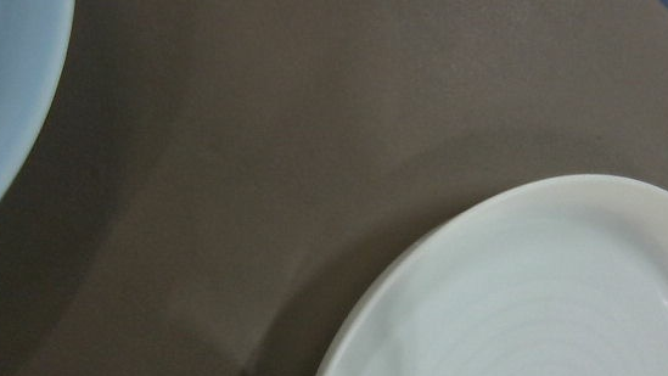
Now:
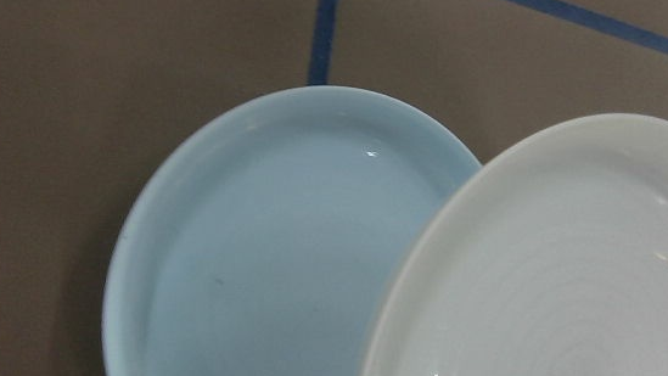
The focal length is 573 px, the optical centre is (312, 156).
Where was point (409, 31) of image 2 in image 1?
out of view
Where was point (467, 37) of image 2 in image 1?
out of view
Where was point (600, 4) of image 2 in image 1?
out of view
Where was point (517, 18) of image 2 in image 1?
out of view
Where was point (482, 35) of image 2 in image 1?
out of view
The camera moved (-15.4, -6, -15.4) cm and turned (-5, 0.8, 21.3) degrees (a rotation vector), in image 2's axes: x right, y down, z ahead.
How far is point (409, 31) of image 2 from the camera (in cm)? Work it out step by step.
In image 1: out of view, so can't triangulate
Depth ≈ 27.8 cm
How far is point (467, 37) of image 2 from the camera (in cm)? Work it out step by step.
In image 1: out of view, so can't triangulate
Depth ≈ 29.0 cm
